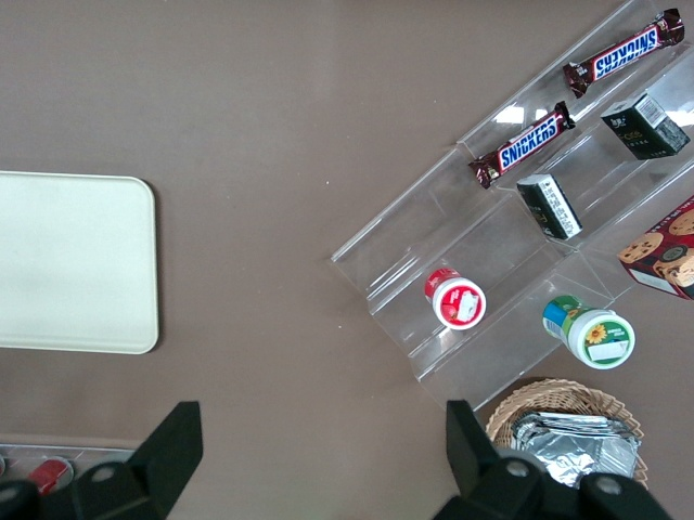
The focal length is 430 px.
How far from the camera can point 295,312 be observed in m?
0.614

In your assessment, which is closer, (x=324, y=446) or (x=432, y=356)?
(x=432, y=356)

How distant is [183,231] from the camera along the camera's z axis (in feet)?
1.976

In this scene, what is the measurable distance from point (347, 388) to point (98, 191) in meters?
0.447

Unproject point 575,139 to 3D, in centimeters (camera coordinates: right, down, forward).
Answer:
(28.6, -15.2, 55.9)

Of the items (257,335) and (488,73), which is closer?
(488,73)

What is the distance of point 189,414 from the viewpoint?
5.14 inches

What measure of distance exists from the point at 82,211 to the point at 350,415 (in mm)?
478

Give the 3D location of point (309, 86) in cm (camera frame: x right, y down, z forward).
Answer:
(-5.8, -22.5, 56.6)

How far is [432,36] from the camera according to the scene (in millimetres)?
553

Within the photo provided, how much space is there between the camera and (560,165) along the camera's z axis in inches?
22.38

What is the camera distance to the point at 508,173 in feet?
1.837

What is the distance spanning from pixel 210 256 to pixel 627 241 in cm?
53.5

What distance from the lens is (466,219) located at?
23.05 inches

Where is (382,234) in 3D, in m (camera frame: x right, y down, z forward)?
(0.039, -0.031, 0.593)

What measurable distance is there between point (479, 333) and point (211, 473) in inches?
18.25

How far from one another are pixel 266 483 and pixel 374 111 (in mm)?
572

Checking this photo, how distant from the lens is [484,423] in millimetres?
692

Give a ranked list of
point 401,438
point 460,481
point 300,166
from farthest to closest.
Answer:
1. point 401,438
2. point 300,166
3. point 460,481

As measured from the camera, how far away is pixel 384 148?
0.577 m

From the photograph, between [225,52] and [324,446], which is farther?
[324,446]

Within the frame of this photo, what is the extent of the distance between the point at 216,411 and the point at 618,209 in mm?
630

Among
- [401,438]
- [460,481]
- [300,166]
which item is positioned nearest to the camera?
[460,481]
